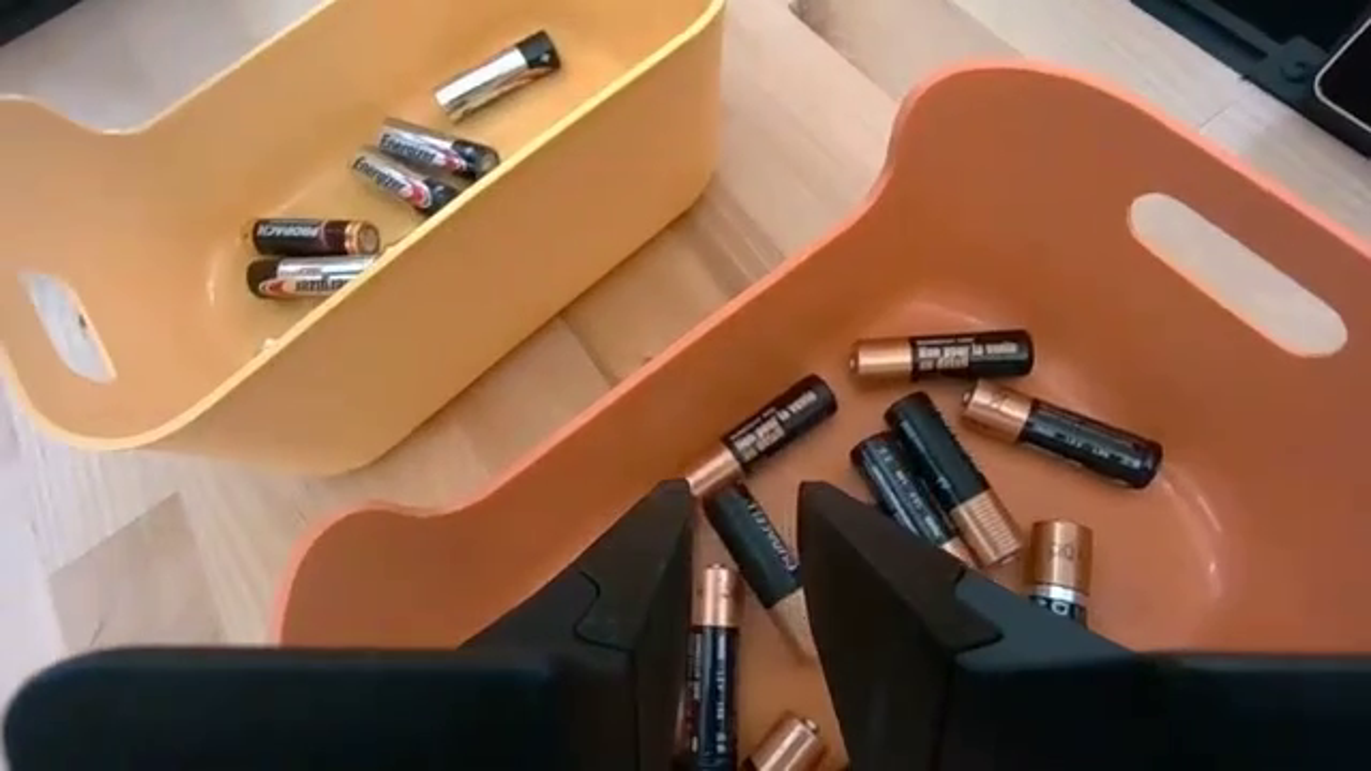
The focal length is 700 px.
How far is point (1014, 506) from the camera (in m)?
0.185
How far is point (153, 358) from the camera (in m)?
0.202
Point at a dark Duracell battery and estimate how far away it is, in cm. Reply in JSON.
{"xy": [1007, 414], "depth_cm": 18.3}
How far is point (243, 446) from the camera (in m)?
0.163
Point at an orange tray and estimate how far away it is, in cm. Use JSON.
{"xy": [988, 243], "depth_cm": 18.3}
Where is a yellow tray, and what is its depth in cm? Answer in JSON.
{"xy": [131, 204], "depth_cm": 22.4}
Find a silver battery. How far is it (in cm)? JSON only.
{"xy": [530, 61], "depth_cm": 25.8}
